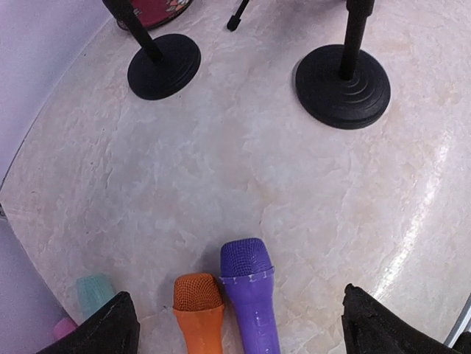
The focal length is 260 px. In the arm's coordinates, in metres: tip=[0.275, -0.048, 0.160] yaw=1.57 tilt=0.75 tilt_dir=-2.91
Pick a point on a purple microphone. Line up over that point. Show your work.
Purple microphone: at (247, 271)
Going straight down, the gripper lands at: (270, 275)
Gap right in the picture: about -0.017 m
Gap up in the picture: about 0.005 m
Picture right, in the arm's axes = (cos(yaw), sin(yaw)) = (cos(1.57), sin(1.57)) = (0.001, 1.000)
Picture up, in the arm's axes = (-sin(yaw), cos(yaw)) = (-1.000, 0.001)
Move = gap right * picture right + gap up * picture up = -0.017 * (0.001, 1.000) + 0.005 * (-1.000, 0.001) = (-0.005, -0.017) m
Target = tip + move = (0.275, -0.048) + (-0.005, -0.017) = (0.270, -0.065) m
Length of the move = sqrt((-0.005)^2 + (-0.017)^2) = 0.018 m
Lined up before moving (within 0.02 m)? 0.018 < 0.02, so yes
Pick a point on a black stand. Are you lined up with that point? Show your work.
Black stand: at (347, 97)
Going straight down, the gripper lands at: (270, 275)
Gap right in the picture: about 0.093 m
Gap up in the picture: about 0.172 m
Picture right, in the arm's axes = (cos(yaw), sin(yaw)) = (cos(1.57), sin(1.57)) = (0.001, 1.000)
Picture up, in the arm's axes = (-sin(yaw), cos(yaw)) = (-1.000, 0.001)
Move = gap right * picture right + gap up * picture up = 0.093 * (0.001, 1.000) + 0.172 * (-1.000, 0.001) = (-0.172, 0.093) m
Target = tip + move = (0.275, -0.048) + (-0.172, 0.093) = (0.103, 0.045) m
Length of the move = sqrt((-0.172)^2 + 0.093^2) = 0.196 m
Lined up (within 0.02 m)? 0.196 >= 0.02, so no
